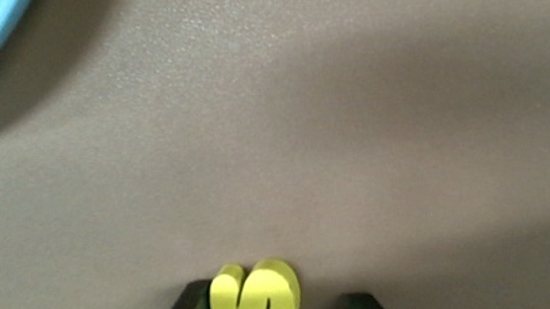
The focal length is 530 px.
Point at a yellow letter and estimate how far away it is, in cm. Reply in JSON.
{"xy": [241, 301], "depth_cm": 14.3}
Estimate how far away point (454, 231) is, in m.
0.144
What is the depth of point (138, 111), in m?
0.150
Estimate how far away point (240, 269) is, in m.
0.150
